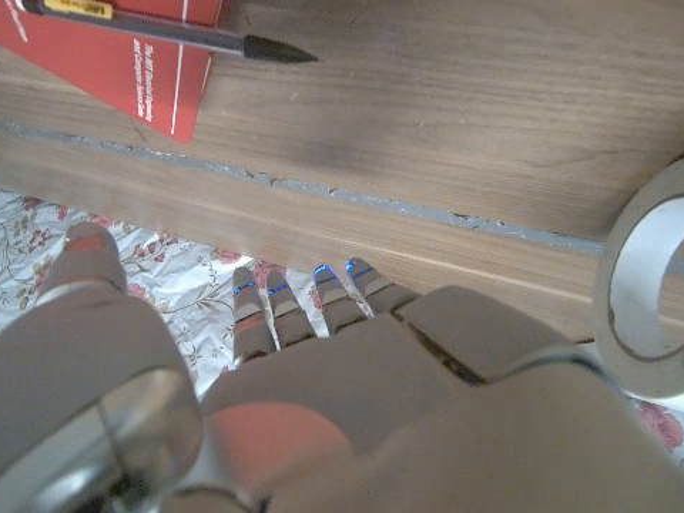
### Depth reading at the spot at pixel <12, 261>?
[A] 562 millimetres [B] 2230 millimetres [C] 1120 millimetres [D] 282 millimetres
A

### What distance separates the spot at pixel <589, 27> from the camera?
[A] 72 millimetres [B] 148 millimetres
B

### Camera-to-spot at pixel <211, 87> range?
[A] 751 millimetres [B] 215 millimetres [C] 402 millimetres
B

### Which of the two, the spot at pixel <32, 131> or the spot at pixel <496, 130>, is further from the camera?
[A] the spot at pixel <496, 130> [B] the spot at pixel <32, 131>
B

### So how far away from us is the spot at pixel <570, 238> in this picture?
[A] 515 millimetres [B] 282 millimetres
B

